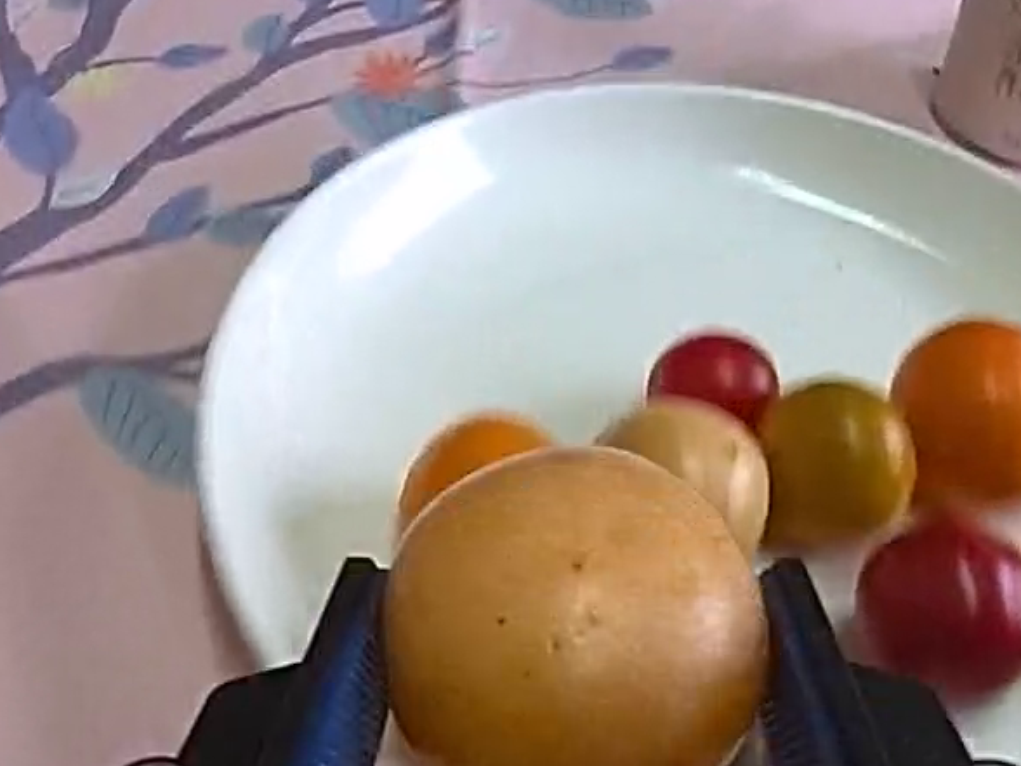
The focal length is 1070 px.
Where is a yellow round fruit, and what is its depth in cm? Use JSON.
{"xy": [570, 605], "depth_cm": 10.1}
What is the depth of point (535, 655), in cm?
9.8
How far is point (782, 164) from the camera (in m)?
0.326
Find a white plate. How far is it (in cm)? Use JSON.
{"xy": [513, 252], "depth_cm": 29.2}
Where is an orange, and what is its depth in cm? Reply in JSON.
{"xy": [985, 400], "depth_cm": 22.6}
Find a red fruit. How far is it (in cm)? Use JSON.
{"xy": [947, 605], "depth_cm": 18.7}
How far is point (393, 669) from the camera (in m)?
0.107
